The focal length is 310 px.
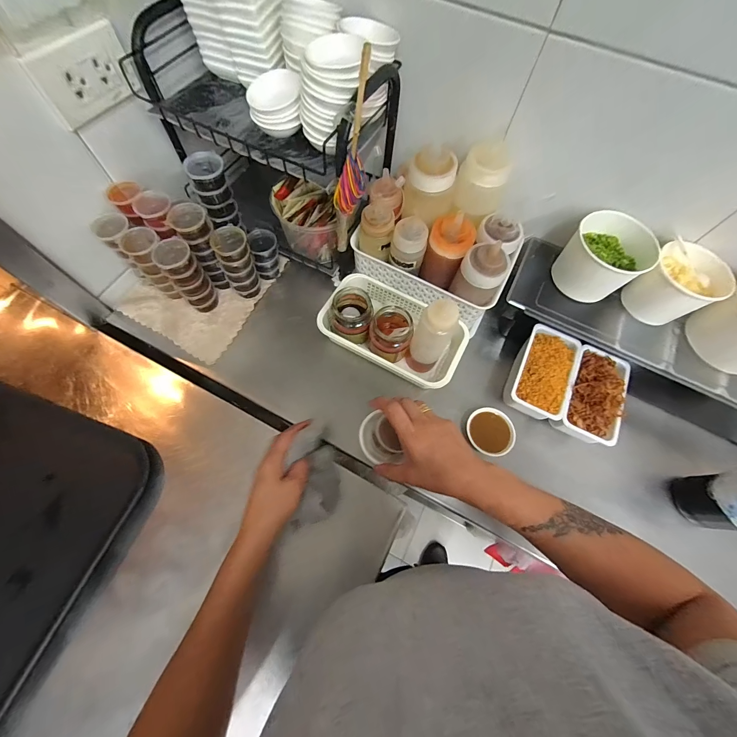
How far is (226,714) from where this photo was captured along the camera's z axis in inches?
11.22

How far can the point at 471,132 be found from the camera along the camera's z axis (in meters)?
0.461

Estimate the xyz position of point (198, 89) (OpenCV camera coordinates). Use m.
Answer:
(-0.256, -0.420, 0.473)

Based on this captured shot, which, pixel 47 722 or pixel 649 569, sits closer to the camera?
pixel 649 569

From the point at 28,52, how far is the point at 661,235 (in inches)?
31.70

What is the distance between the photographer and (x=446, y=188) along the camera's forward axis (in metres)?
0.426

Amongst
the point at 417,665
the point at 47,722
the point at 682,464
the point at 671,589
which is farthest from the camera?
the point at 682,464

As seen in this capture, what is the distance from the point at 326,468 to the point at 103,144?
1.795 feet

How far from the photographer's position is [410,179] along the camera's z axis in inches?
16.76

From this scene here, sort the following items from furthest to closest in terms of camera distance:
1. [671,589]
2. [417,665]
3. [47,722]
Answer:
[47,722], [671,589], [417,665]

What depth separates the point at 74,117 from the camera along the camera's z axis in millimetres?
399

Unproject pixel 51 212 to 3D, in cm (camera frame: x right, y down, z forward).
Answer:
(-43.1, -21.2, 42.7)

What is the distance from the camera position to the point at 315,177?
0.402m

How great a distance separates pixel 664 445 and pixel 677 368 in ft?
0.423

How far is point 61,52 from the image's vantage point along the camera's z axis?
1.190 feet

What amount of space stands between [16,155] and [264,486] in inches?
19.21

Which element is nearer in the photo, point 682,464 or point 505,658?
point 505,658

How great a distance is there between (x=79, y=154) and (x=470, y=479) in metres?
0.646

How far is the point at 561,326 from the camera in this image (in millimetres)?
482

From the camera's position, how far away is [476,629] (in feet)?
0.698

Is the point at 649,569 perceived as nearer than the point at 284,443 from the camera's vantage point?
Yes

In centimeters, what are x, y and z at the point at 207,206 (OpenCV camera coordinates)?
(-23.9, -24.0, 46.5)

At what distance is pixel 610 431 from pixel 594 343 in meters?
0.131
